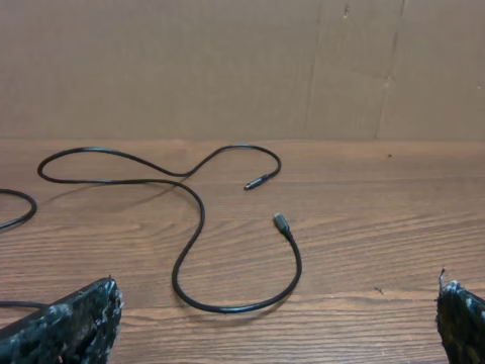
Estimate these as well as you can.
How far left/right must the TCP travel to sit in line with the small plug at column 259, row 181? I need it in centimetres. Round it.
I'd say 4 cm to the left.
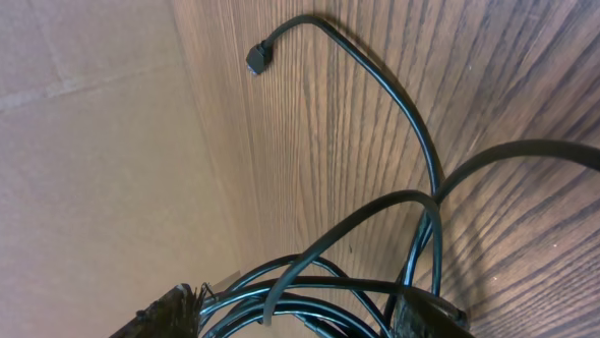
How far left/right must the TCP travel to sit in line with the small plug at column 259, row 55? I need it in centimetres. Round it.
I'd say 3 cm to the left.
